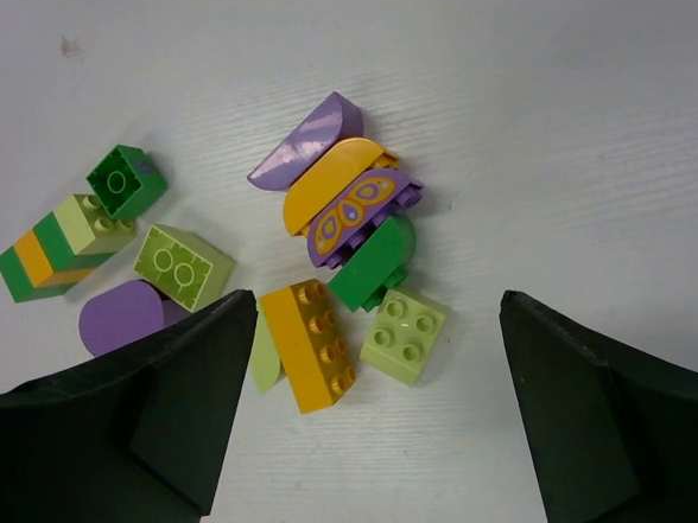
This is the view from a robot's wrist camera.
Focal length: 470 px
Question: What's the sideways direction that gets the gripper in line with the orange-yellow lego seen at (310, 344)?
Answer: left

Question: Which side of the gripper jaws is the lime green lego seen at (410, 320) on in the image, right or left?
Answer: right

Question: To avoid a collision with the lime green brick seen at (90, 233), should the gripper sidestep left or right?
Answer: right

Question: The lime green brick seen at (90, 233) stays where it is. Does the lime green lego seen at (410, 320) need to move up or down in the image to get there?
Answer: up

